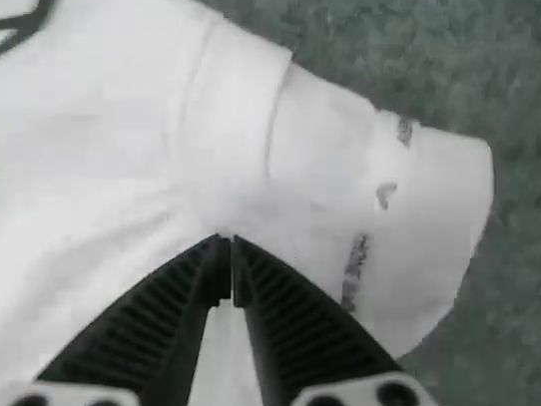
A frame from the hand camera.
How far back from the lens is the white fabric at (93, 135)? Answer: about 12.3 cm
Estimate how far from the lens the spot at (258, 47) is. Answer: about 12.2 cm
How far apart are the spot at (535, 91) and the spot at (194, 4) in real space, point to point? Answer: about 10.2 cm
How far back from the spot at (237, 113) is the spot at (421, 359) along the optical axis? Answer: about 3.8 cm
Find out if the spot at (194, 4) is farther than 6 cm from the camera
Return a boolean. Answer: true
